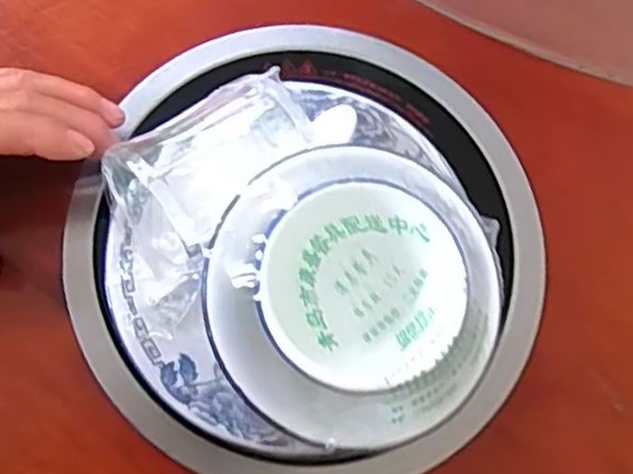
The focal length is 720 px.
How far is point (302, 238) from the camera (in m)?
0.255
